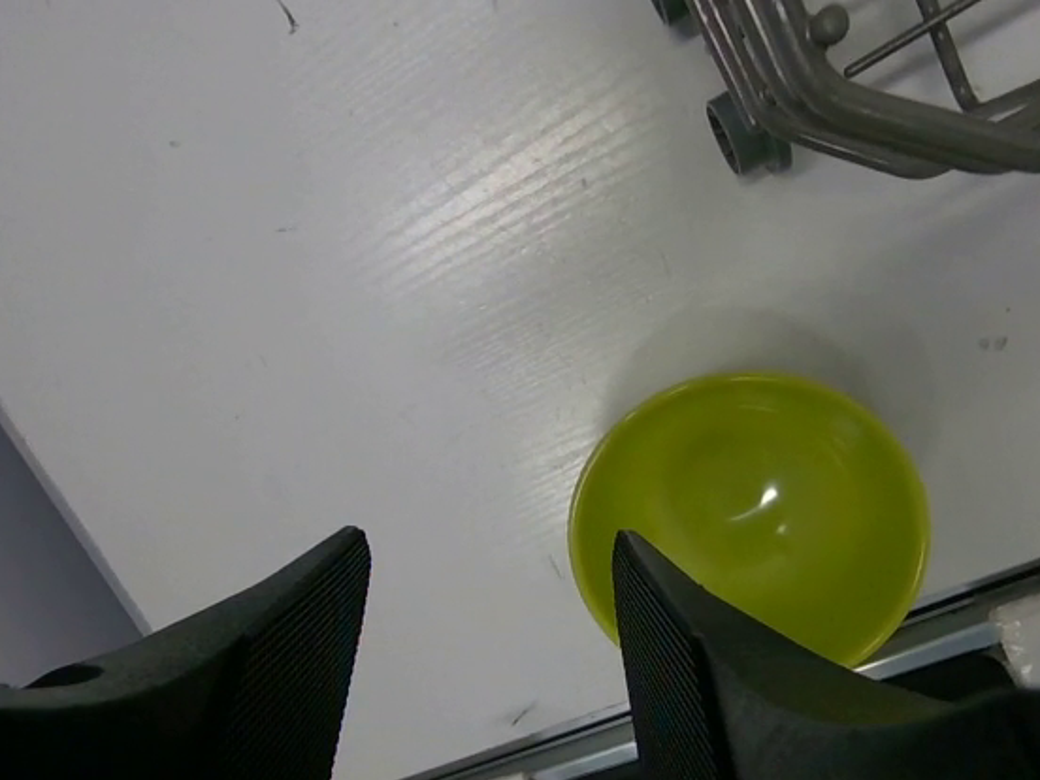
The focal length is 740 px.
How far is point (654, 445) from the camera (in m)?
0.255
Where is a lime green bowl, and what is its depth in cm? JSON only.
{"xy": [769, 485], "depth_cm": 27.4}
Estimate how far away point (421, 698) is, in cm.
34.9
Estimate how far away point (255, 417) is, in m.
0.324
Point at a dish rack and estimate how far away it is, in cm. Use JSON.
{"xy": [790, 98], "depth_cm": 16.1}
